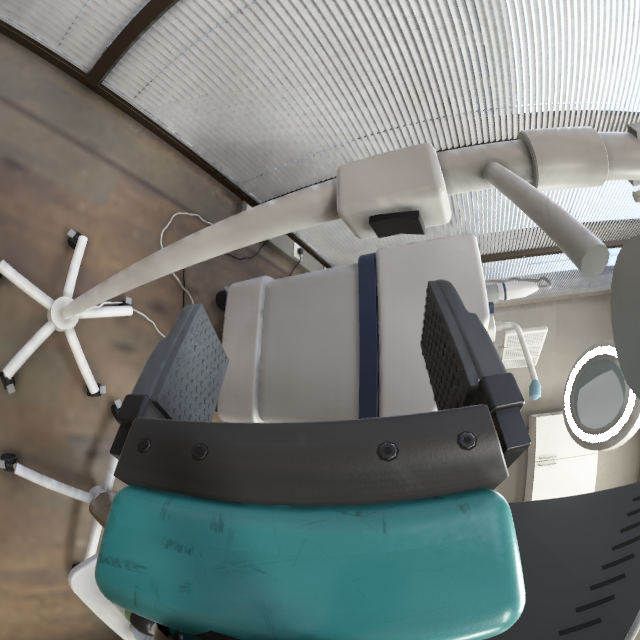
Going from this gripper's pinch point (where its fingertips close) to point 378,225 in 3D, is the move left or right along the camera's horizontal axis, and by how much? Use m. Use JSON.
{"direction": "right", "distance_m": 0.038}

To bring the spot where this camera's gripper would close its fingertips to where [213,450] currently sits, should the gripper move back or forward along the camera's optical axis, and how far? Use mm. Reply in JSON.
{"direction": "back", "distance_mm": 68}

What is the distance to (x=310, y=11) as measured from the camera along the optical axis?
481mm

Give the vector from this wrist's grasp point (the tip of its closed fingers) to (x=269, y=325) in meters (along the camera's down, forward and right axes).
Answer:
(0.015, 0.795, -0.156)

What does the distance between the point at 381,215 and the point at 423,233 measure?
29mm

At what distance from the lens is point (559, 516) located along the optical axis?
0.191 metres

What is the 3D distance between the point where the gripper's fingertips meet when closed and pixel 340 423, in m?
0.070

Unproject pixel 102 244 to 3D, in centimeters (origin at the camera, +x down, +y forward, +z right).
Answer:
(-22.3, 70.5, -64.2)

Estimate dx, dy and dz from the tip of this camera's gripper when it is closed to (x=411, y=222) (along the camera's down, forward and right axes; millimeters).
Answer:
(-61, 36, 56)

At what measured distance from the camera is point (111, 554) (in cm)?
4.1

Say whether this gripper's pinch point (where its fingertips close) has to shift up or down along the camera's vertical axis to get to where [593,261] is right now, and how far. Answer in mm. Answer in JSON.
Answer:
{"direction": "up", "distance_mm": 22}

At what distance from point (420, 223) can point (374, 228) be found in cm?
3.0

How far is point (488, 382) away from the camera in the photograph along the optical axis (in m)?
0.072

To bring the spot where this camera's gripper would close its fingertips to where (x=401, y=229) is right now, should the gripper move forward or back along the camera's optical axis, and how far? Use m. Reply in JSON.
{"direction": "forward", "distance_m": 0.048}

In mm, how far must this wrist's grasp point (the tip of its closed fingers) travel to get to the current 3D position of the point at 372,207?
86

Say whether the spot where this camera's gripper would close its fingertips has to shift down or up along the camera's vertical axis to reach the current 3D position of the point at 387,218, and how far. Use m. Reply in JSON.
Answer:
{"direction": "up", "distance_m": 0.063}

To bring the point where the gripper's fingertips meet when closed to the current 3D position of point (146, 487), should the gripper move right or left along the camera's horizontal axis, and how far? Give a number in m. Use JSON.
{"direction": "left", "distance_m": 0.042}

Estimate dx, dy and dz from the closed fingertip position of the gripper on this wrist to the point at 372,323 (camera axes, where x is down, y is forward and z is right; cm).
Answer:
(0.6, 61.8, 13.4)

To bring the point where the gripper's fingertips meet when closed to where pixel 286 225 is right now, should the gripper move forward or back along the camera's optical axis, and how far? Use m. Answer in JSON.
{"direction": "forward", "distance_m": 0.086}

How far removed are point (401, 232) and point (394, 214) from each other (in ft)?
0.058
